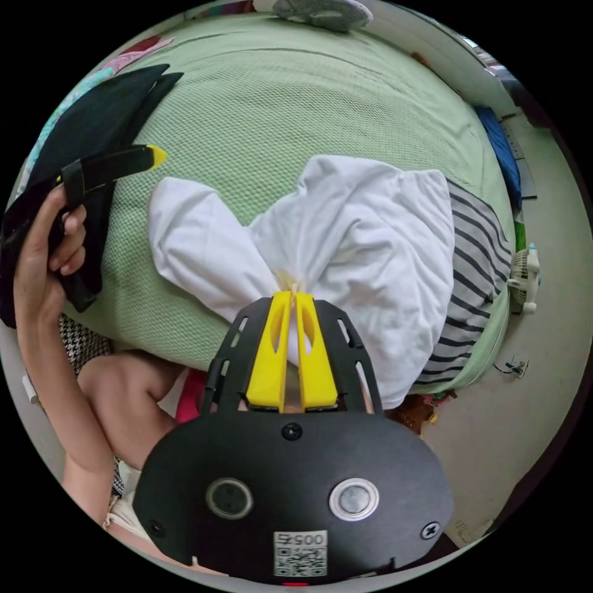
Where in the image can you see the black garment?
(92, 129)

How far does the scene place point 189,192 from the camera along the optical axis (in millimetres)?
161

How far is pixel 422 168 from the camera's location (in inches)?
8.56

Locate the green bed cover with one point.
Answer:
[278,99]

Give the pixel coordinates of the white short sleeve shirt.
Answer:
(364, 235)

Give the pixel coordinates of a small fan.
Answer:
(525,272)

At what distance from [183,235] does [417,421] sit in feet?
4.570

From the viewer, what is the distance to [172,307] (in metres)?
0.200

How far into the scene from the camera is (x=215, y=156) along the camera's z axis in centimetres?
17.1

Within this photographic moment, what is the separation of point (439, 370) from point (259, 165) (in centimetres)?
47.5

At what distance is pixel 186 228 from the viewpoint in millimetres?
166

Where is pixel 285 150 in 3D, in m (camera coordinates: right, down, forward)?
(-0.018, -0.205, 0.187)

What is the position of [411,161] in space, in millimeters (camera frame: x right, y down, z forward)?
(206, -250, 213)

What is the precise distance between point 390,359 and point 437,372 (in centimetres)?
20.1

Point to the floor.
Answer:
[530, 383]

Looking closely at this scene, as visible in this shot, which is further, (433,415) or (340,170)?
(433,415)

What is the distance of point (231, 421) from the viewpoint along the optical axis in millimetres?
46

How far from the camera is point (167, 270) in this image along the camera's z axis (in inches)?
6.74

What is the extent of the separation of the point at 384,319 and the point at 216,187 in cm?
26.9

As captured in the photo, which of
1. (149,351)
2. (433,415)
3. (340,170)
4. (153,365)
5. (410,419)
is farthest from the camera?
(410,419)

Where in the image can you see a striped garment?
[479,247]

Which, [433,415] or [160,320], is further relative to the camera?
[433,415]

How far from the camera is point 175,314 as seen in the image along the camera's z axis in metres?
0.202
